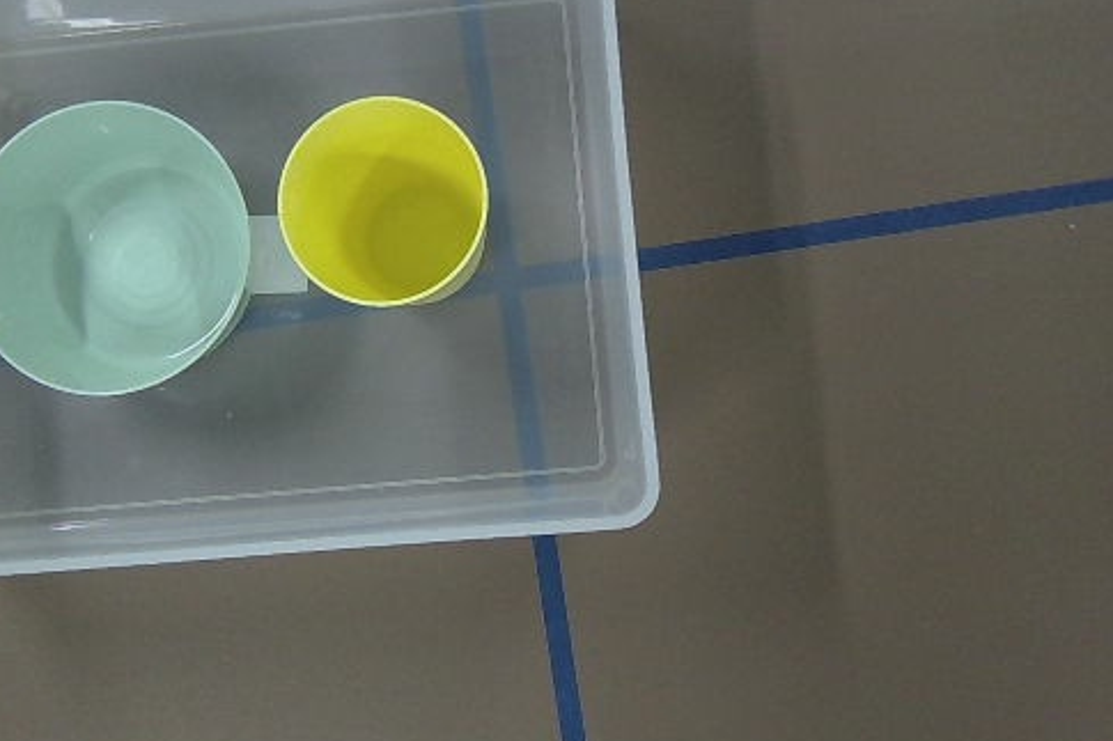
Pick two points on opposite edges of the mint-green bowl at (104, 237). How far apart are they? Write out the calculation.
Physical size ≈ 12.1 cm
Edges: (104, 102), (104, 393)
Size in pixels = 393 - 102 = 291 px
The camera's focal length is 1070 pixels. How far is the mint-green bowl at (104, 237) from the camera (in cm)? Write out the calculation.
Distance = focal length * physical size / size in pixels = 1070 * 12.1 / 291 = 44.5 cm
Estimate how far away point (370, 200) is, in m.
0.461
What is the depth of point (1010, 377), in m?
0.452
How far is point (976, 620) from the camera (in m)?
0.447
